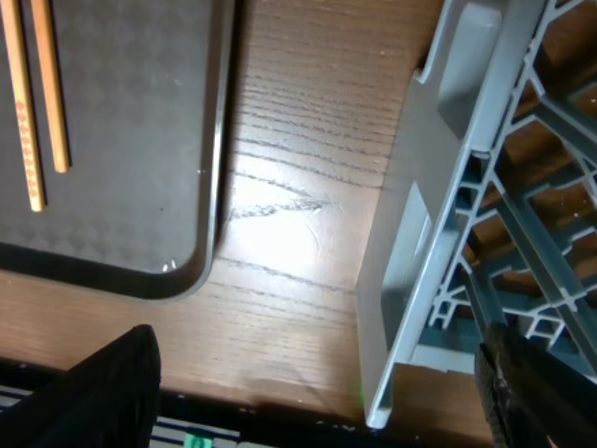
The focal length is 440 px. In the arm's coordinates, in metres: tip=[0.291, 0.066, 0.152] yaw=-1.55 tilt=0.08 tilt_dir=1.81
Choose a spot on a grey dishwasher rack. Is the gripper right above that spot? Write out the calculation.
Grey dishwasher rack: pixel (560, 162)
Spot straight below the gripper: (337, 134)
Gap right in the image ≈ 0.119 m
Gap up in the image ≈ -0.009 m
Image right, in the arm's axes = (cos(yaw), sin(yaw)) = (cos(-1.55), sin(-1.55)) = (0.021, -1.000)
Image up, in the arm's axes = (-sin(yaw), cos(yaw)) = (1.000, 0.021)
Move = gap right × image right + gap up × image up = 0.119 × (0.021, -1.000) + (-0.009) × (1.000, 0.021) = (-0.007, -0.119) m
New position = tip + move = (0.291, 0.066) + (-0.007, -0.119) = (0.284, -0.053) m
Distance to move = √((-0.007)² + (-0.119)²) = 0.119 m
Lined up (within 0.02 m)? 0.119 ≥ 0.02, so no
